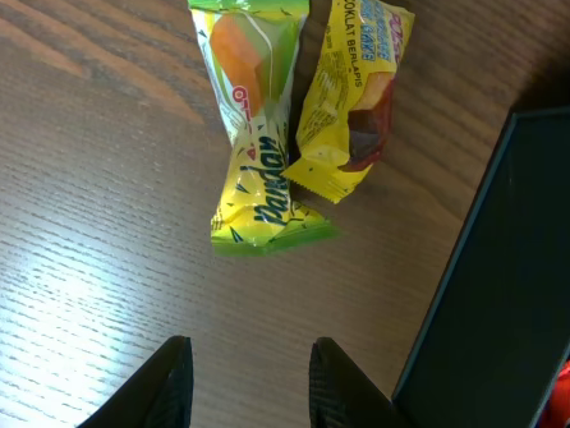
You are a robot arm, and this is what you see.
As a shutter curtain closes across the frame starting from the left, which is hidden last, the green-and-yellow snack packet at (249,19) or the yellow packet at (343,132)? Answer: The yellow packet
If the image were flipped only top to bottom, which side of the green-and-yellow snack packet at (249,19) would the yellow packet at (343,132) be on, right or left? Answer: Right
